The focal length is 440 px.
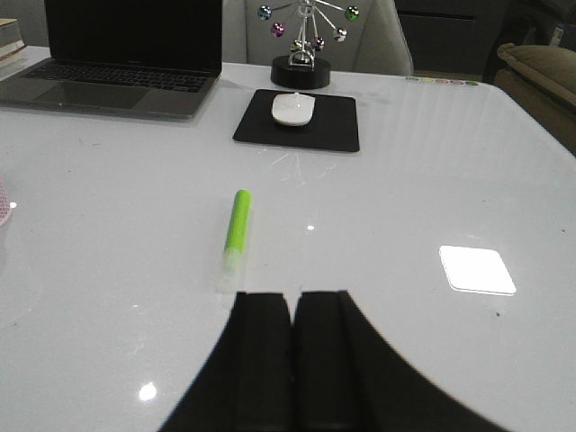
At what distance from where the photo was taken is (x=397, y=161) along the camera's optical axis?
55.1cm

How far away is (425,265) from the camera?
0.384 meters

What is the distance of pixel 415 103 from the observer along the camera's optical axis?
73.8 centimetres

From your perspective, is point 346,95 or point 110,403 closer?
point 110,403

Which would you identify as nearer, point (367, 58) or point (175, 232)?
point (175, 232)

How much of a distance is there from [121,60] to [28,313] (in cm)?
58.4

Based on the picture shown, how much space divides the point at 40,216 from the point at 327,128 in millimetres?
374

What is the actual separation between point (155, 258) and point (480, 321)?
0.853ft

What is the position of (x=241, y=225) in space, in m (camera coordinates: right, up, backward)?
(-0.039, -0.018, -0.393)

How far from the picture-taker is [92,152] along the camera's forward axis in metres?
0.519

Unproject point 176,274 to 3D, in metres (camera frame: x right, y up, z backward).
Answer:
(-0.087, -0.055, -0.356)

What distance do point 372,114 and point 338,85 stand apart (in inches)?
5.58

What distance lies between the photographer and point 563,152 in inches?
23.94

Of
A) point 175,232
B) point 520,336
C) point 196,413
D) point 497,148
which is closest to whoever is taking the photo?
point 196,413

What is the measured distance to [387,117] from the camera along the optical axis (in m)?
0.678

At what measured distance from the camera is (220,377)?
0.082 meters

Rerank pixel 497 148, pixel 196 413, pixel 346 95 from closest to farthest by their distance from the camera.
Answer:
pixel 196 413 → pixel 497 148 → pixel 346 95

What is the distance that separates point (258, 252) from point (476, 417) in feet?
1.050

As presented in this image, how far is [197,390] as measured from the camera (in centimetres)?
7.8

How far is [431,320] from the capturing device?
0.331 metres

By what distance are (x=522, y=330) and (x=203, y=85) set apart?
22.39 inches

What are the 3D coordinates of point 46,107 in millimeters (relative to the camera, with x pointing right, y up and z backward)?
(-328, 135, -615)

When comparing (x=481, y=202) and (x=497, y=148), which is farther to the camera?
(x=497, y=148)
